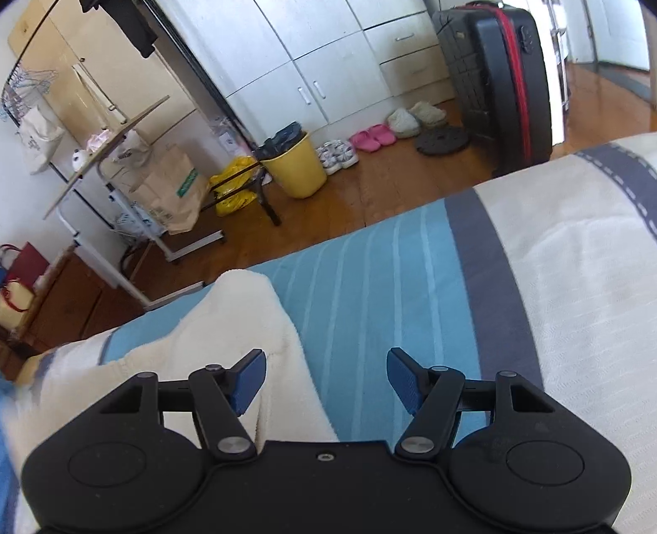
Is it the surface at x=519, y=134 or the bedspread seen at x=370, y=278 that's closer to the camera? The bedspread seen at x=370, y=278.
How far from the camera would you say the yellow bin seen at x=293, y=164 is? About 45.4 inches.
Find the depth of the small rolling table seen at x=109, y=144. About 32.4 inches.
Which sits closer to the camera, the black suitcase seen at x=501, y=74 or the paper bag seen at x=171, y=190, in this frame? The black suitcase.
Give me the direct distance from the yellow bin seen at x=293, y=164 to the bedspread seen at x=370, y=278. About 40.3 inches.
Does the gap between the lens and the surface at x=530, y=180 exceed 20 inches? No.
Would the surface at x=310, y=109 be farther from the viewpoint than the surface at x=378, y=384? Yes.
